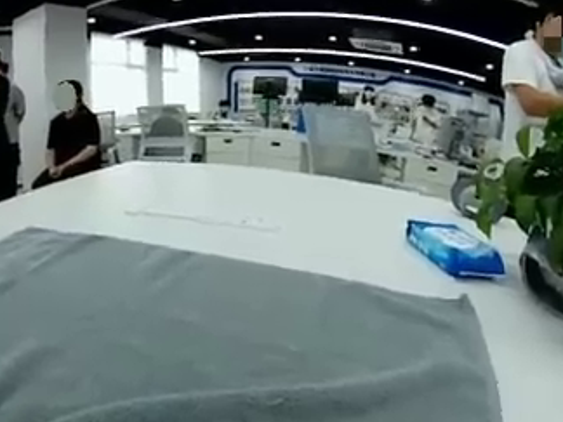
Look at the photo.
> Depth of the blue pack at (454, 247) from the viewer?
50.5 centimeters
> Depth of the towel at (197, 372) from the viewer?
24.7 centimeters
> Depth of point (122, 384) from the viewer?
22.1 centimeters
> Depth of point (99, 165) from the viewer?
257.5 centimeters
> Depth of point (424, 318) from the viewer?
36.1 centimeters
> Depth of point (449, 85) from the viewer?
591.3 centimeters
